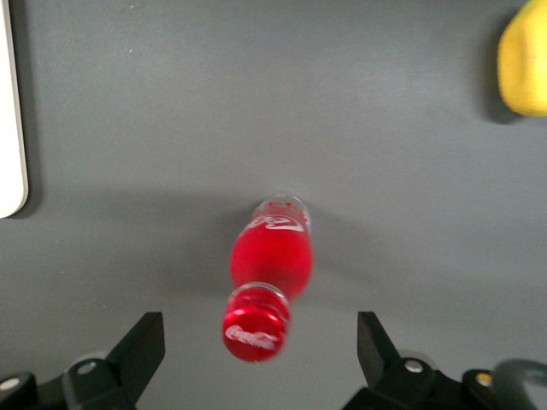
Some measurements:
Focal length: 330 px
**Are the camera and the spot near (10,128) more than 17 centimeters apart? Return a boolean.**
True

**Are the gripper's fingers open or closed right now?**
The gripper is open, with its two black fingers spread apart.

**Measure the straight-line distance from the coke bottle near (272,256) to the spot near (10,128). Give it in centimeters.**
29.4

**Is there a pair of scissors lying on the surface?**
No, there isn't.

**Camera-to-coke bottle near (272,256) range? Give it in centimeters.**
17.0

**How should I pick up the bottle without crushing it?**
Grip its sides gently.

